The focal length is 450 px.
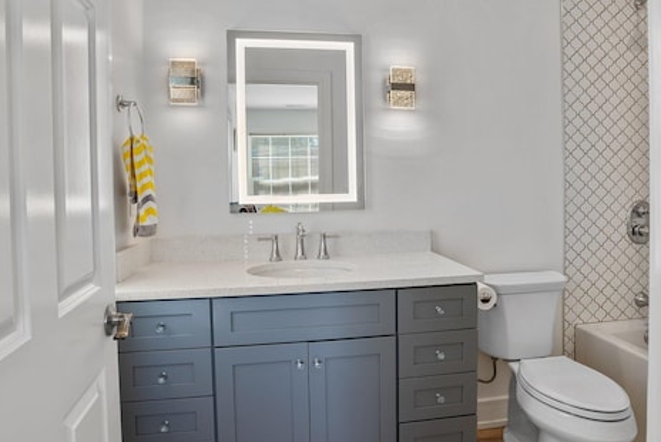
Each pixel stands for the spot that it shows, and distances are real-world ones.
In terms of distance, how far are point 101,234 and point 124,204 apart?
2.91ft

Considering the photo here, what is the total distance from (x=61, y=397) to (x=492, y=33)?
7.49ft

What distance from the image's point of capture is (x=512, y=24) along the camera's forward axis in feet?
7.33

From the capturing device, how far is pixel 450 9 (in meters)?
2.19

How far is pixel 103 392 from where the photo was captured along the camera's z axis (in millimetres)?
1041

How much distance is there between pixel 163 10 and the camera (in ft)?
6.61

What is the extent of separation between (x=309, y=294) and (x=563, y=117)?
167 cm

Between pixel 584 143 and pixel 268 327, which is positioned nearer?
pixel 268 327

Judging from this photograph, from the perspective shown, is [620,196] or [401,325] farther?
[620,196]

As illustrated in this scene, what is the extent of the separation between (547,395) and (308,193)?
51.9 inches

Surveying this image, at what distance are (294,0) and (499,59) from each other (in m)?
1.08

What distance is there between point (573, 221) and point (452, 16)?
1257mm

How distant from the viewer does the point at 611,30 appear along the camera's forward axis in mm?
2299

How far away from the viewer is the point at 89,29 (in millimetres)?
958

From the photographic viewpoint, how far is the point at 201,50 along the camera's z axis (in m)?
2.07

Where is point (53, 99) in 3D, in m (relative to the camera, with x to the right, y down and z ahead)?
(-0.46, -0.21, 0.79)

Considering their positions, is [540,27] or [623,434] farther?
[540,27]

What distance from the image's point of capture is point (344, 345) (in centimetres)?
170

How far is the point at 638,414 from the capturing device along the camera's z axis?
6.85ft

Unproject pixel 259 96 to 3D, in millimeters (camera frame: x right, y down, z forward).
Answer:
(-326, -587, 2125)

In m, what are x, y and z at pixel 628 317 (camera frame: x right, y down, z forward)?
(1.67, 0.54, 2.45)
